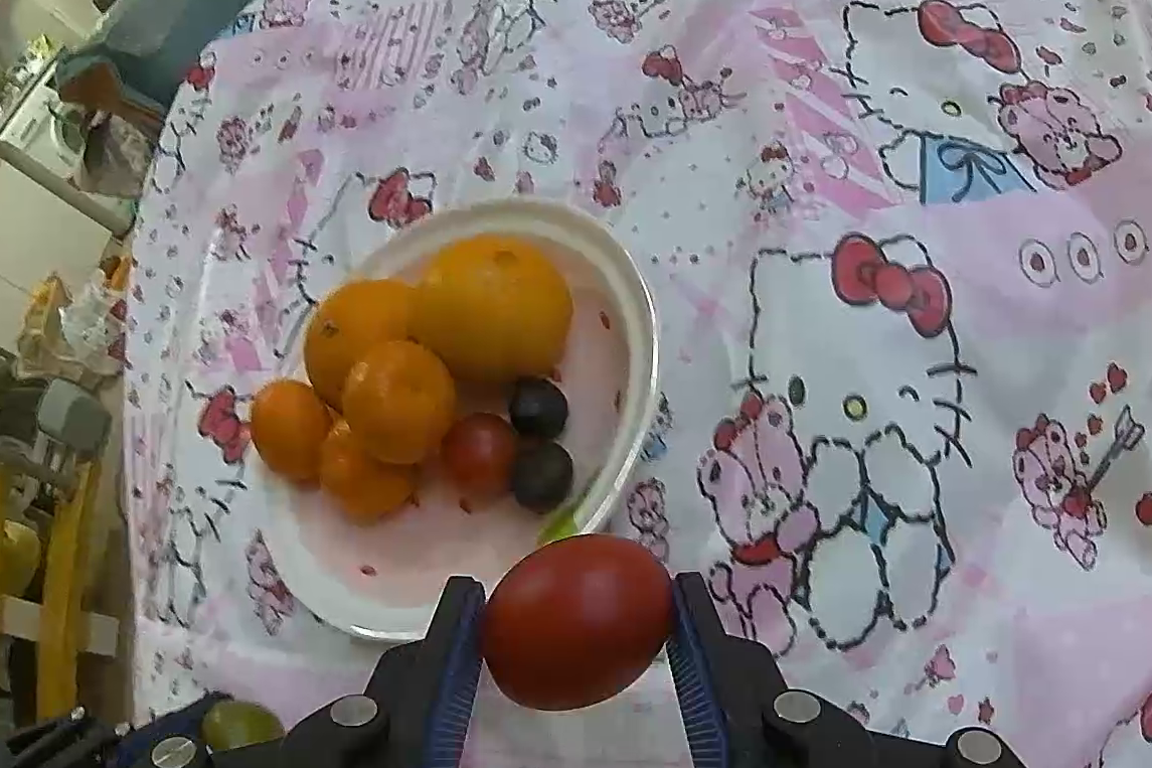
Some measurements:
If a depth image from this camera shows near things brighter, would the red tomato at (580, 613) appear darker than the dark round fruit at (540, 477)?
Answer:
no
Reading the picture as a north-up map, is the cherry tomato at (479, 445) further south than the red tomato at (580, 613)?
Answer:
no
